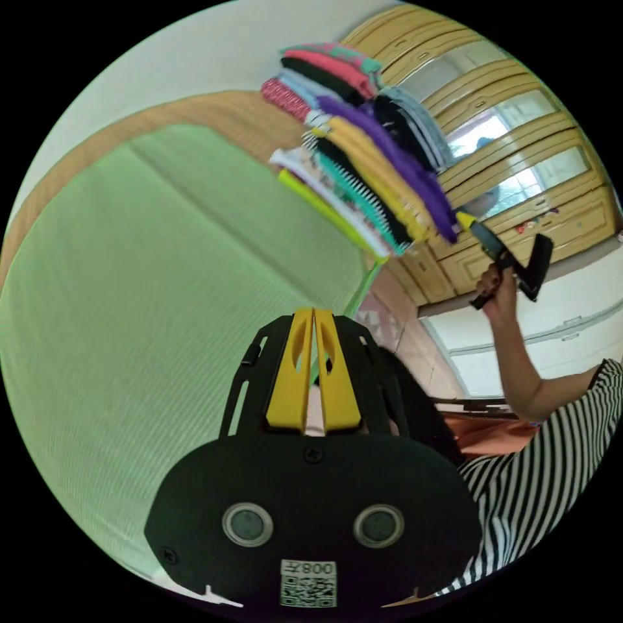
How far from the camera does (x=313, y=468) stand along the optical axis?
0.043 meters
